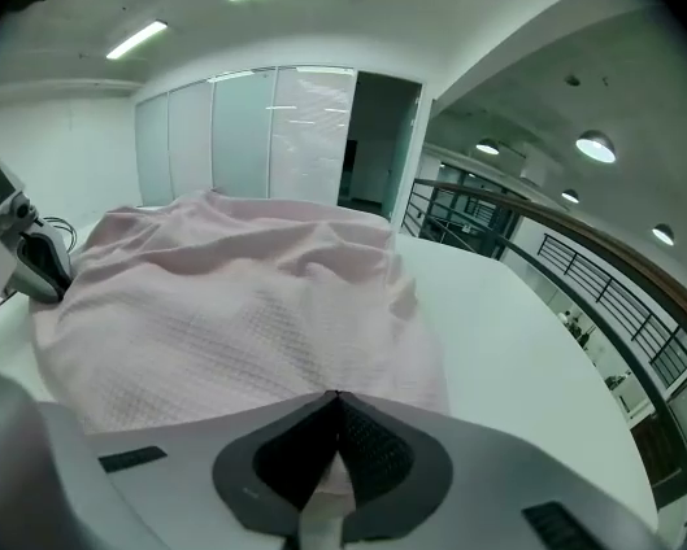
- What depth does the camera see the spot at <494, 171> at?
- 457 centimeters.
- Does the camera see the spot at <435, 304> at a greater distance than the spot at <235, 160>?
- No.
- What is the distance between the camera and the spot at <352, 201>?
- 561 centimeters.
